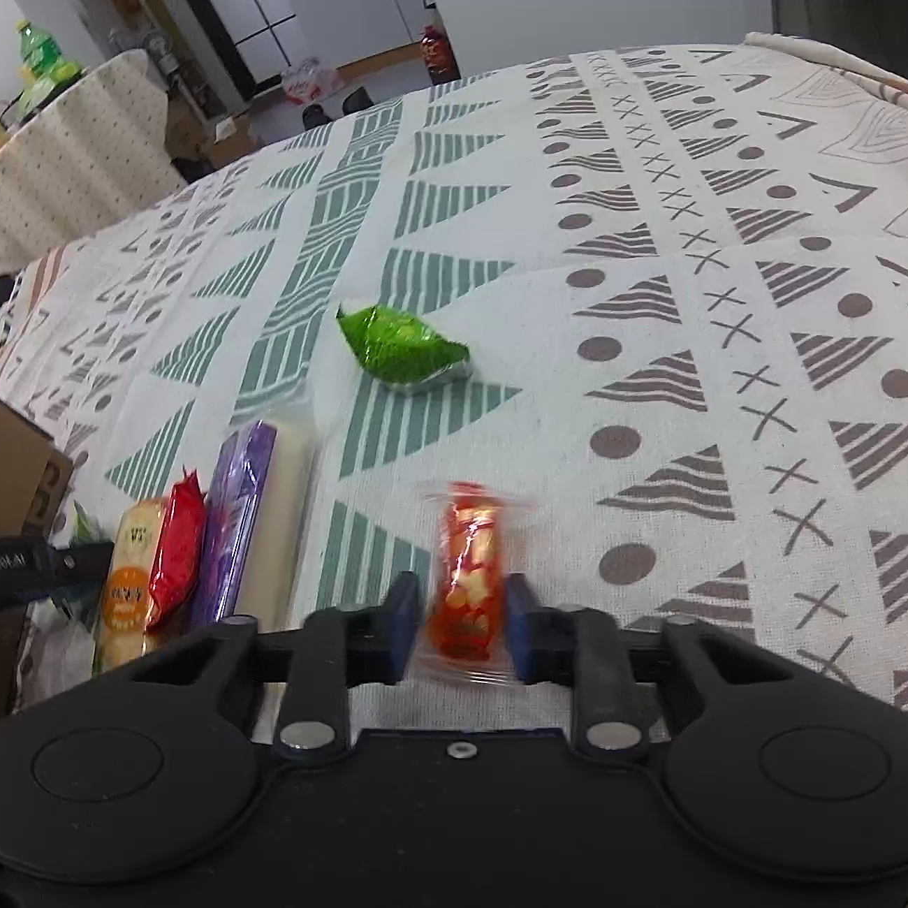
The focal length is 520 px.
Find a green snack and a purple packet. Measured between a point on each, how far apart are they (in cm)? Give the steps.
Green snack: at (395, 345), depth ≈ 20.5 cm
Purple packet: at (247, 452), depth ≈ 19.2 cm
Offset across the image ≈ 7.1 cm
Depth offset = 20.5 - 19.2 = 1.3 cm
Total distance = sqrt(offset across the image^2 + depth offset^2) = sqrt(7.1^2 + 1.3^2) = 7.2 cm
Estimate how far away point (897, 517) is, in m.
0.129
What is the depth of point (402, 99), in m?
0.454
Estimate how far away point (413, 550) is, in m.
0.184
